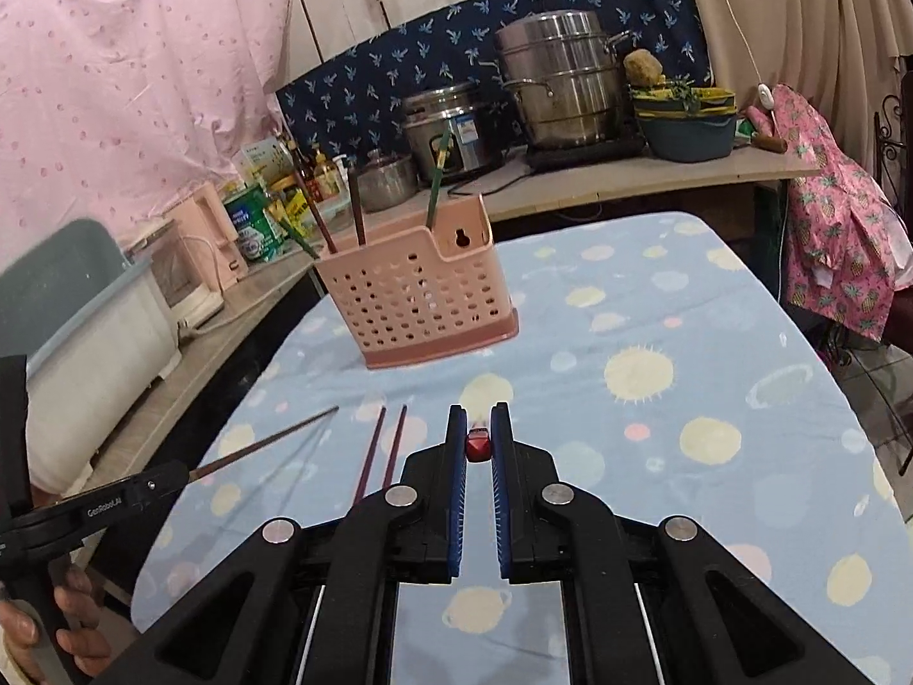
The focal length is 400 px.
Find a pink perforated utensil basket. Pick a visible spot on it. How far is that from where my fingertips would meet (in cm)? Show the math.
Where the fingertips would meet: at (484, 430), depth ≈ 12.9 cm
Pink perforated utensil basket: at (415, 296), depth ≈ 40.0 cm
Ahead = object depth − fingertip depth = 40.0 − 12.9 = 27.1 cm
Right of the fingertips ≈ -6.7 cm
Down from the fingertips ≈ -6.1 cm
Distance = √(ahead² + right² + down²) = √(27.1² + (-6.7)² + (-6.1)²) = 28.6 cm
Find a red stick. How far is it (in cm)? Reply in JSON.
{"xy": [390, 464], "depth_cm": 32.3}
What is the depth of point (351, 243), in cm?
43.2
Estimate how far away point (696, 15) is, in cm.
76.1
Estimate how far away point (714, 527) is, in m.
0.19
